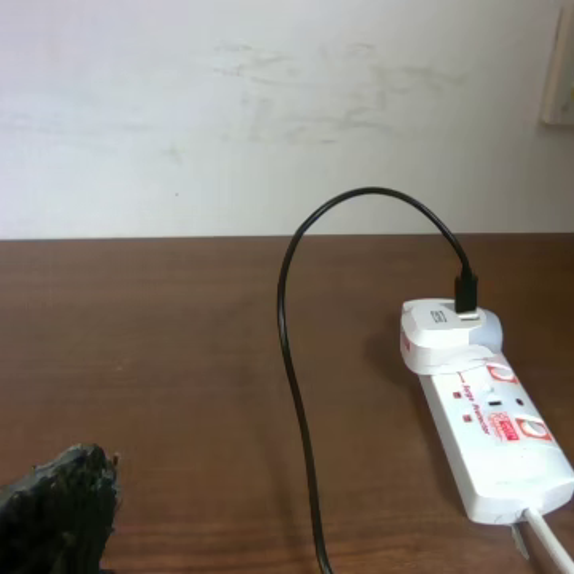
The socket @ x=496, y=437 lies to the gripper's right.
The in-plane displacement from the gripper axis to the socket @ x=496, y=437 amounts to 7.9 centimeters to the right and 14.0 centimeters down.
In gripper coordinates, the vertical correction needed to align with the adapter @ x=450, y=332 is 10.3 centimeters down.
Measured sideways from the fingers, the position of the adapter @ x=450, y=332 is 5.8 centimeters to the right.
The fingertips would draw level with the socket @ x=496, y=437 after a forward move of 17.2 centimeters.
